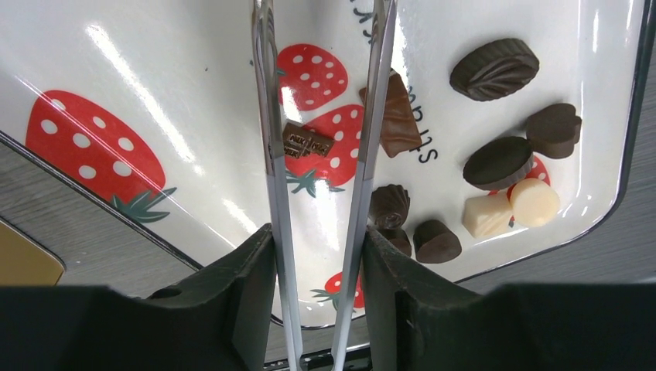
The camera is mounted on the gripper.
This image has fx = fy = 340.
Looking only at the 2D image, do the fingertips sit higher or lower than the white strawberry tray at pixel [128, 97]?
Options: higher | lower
lower

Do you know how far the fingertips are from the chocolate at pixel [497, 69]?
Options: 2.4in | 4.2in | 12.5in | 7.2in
4.2in

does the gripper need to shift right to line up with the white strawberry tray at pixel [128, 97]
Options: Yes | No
No

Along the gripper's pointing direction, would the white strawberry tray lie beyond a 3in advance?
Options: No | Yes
No

